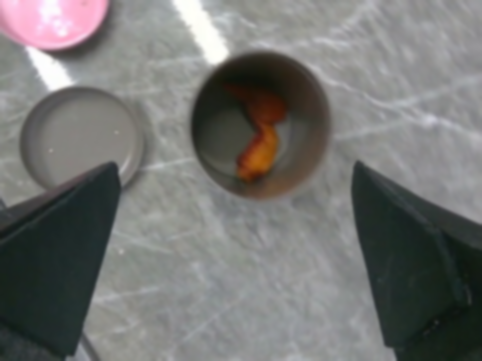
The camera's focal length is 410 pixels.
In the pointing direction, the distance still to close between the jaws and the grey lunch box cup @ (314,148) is 0.100 meters.
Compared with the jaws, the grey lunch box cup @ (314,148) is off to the right.
